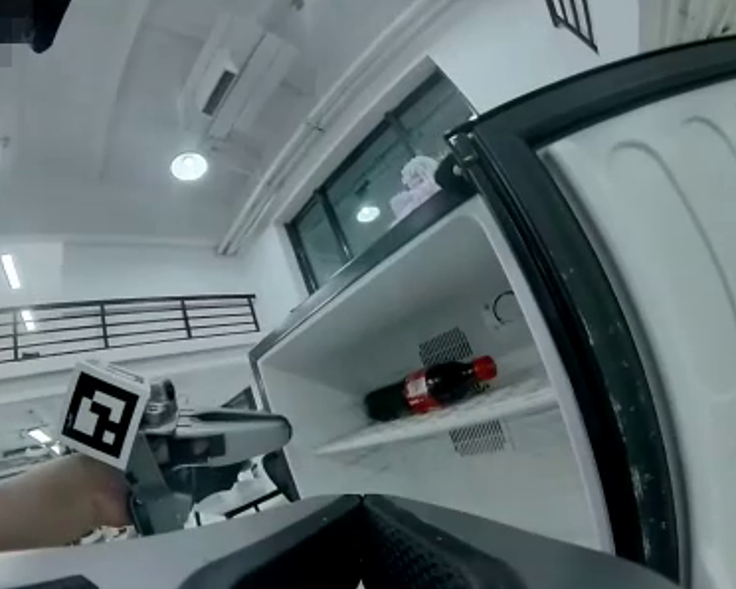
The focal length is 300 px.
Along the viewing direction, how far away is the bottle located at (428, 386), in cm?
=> The bottle located at (428, 386) sits about 38.0 centimeters away.
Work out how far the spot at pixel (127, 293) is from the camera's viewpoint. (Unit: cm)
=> Its depth is about 396.3 centimeters.
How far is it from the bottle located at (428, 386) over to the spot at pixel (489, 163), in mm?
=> Roughly 295 millimeters.
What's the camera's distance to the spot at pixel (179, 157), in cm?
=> That's 372.0 centimeters.
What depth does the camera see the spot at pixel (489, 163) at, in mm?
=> The camera is 160 millimeters from the spot at pixel (489, 163).
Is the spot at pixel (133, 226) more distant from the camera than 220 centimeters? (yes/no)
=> yes
